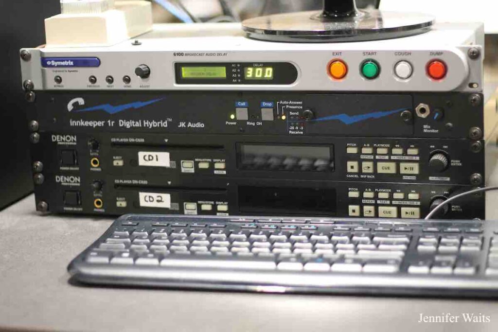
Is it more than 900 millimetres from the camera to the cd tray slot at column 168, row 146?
Yes
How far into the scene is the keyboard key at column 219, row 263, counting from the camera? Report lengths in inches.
43.4 inches
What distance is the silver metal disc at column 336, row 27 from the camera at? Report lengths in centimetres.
126.4 centimetres
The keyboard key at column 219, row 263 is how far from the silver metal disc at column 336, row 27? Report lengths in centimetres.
31.0 centimetres
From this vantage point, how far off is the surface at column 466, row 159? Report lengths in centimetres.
120.4 centimetres
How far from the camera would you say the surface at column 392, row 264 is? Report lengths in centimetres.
107.6 centimetres
